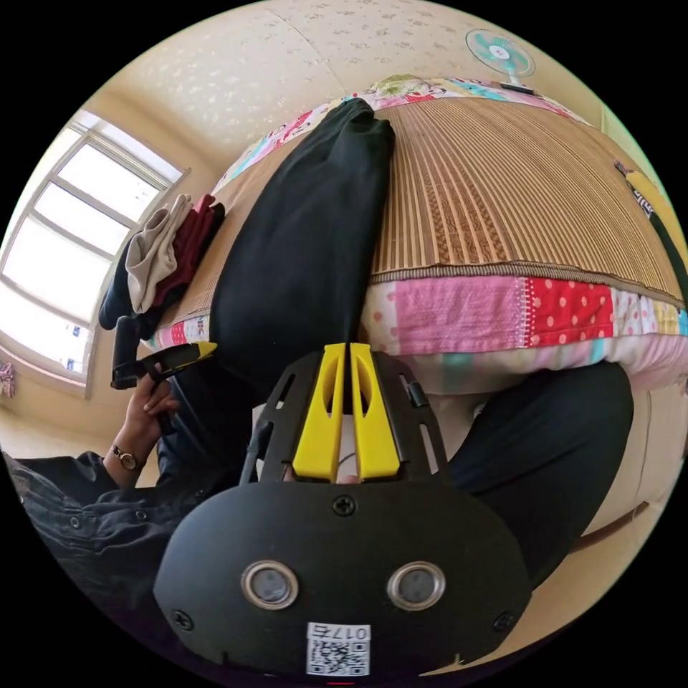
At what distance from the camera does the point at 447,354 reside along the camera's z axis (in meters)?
0.201

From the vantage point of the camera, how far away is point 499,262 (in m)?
0.157

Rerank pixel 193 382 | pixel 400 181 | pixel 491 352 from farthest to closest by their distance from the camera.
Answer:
pixel 193 382, pixel 400 181, pixel 491 352

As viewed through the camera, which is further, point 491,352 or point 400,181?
point 400,181

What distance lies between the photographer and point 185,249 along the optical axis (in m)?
0.472

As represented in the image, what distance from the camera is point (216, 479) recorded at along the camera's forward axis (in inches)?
12.55

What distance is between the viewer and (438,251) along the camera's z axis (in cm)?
19.2

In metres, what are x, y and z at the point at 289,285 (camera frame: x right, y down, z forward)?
(-0.076, -0.090, 0.258)

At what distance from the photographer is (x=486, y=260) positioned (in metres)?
0.166

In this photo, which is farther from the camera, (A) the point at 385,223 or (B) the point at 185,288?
(B) the point at 185,288

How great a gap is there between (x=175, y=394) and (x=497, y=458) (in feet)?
2.019

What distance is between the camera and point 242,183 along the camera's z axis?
2.171 ft

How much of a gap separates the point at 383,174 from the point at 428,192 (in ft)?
0.277

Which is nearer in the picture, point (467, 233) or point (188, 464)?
point (467, 233)

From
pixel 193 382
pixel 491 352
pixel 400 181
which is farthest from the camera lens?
pixel 193 382

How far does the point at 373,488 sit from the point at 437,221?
0.901 ft

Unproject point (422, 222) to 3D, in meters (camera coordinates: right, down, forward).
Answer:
(0.097, -0.163, 0.213)

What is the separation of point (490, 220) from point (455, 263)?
0.091 meters

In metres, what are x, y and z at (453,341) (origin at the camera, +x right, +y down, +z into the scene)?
(0.112, -0.011, 0.192)

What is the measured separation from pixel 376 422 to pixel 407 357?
161 mm

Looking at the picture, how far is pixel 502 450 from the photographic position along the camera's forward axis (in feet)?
0.532

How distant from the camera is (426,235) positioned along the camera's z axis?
0.671 feet

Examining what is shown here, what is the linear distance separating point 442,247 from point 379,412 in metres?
0.202
